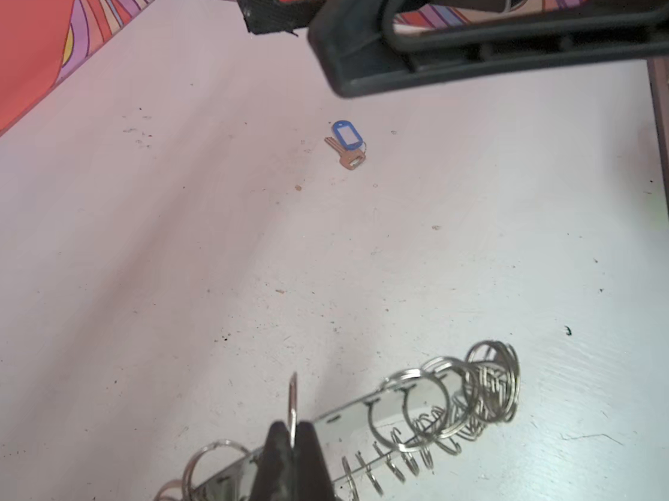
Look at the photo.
Is point (471, 479) nearer than 38 cm to the camera or not? (Y/N)

Y

Distance from point (57, 199) to point (144, 377)?

22.6 cm

Measure point (471, 479) to point (532, 166), straight line.

27.7 cm

Given point (82, 117) and point (15, 407), return the one farther from the camera.

point (82, 117)

please estimate depth for point (532, 166)

41.7 cm

depth check: point (57, 199) beyond point (144, 377)? (Y/N)

Y

Guess how far point (617, 208) is from the lens.

39.2 cm

Estimate how far point (15, 407) lies from point (617, 208) in the physical scene.

52.5 cm

